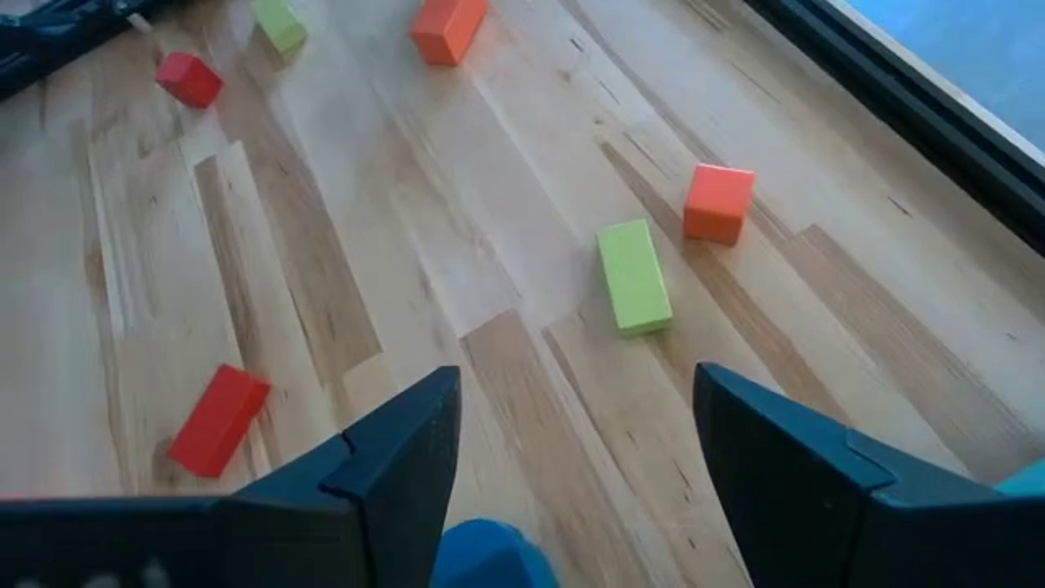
Q1. Suppose someone pokes the orange cube at x=717, y=201 so it slides left in the picture; does it go toward the centre or away from the centre of the frame?
A1. toward the centre

Q2. Pushing the orange cube at x=717, y=201 rightward: does that bring it nearer the image centre?
A2. no

